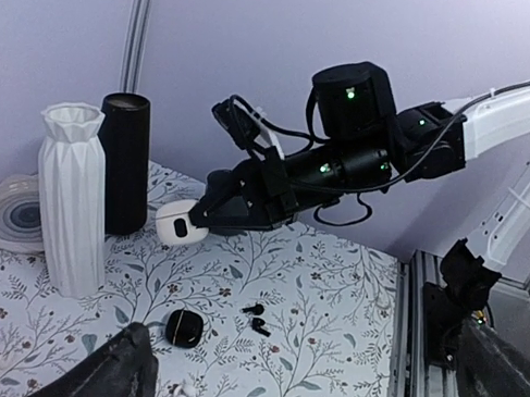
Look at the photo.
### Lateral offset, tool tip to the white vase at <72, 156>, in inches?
9.4 in left.

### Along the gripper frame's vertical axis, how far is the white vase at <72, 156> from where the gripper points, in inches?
2.0 in down.

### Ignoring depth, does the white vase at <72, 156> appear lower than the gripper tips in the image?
No.

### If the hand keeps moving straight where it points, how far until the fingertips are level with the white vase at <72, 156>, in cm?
23.4 cm.

